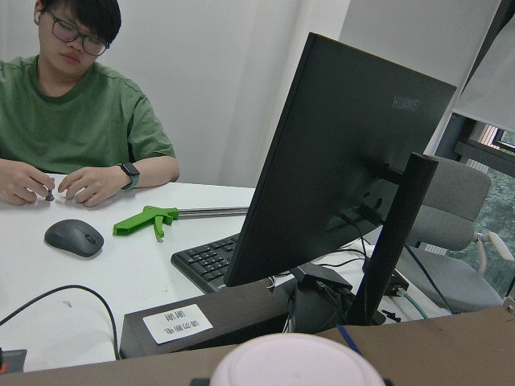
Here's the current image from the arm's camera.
(1) Taking x as the pixel column, increasing rightward, which object would argmax over x return: the mouse or the black Huawei monitor?
A. the mouse B. the black Huawei monitor
Solution: B
(2) Rejecting the object shown lower in the frame, which of the mouse or the black Huawei monitor would be chosen?
A. the black Huawei monitor B. the mouse
Solution: A
(3) Should I advise someone starting from the black Huawei monitor to search to the left in the image for the mouse?
A. yes B. no
Solution: A
